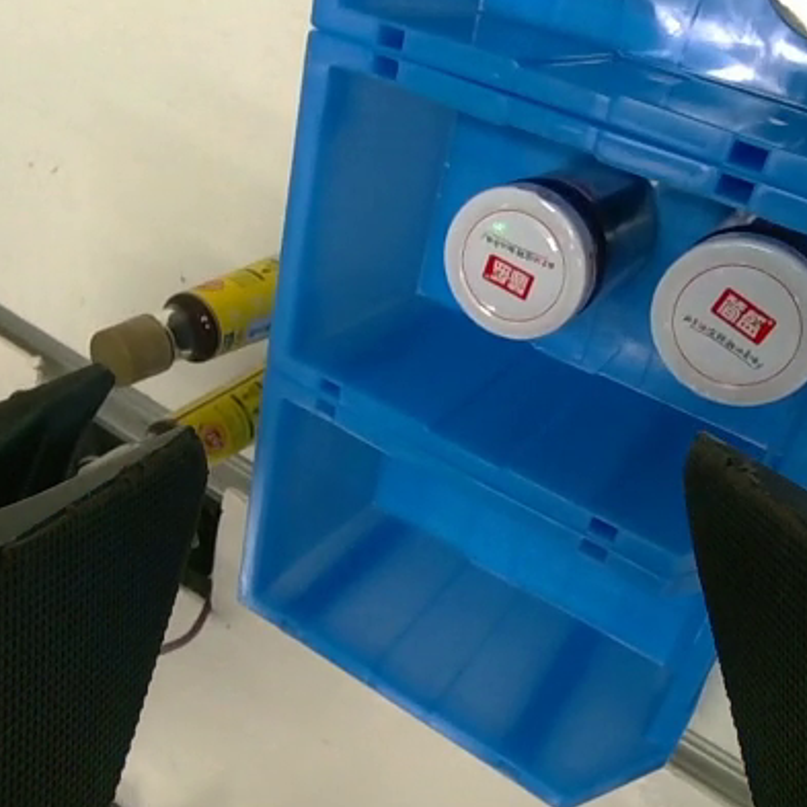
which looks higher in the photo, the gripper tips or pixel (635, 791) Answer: In the photo, the gripper tips appear higher than pixel (635, 791).
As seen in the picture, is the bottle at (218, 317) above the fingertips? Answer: Yes.
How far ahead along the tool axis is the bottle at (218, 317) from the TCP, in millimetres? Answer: The bottle at (218, 317): 183mm.
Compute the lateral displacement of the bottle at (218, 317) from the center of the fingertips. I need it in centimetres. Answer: It comes to 12.2cm to the left.
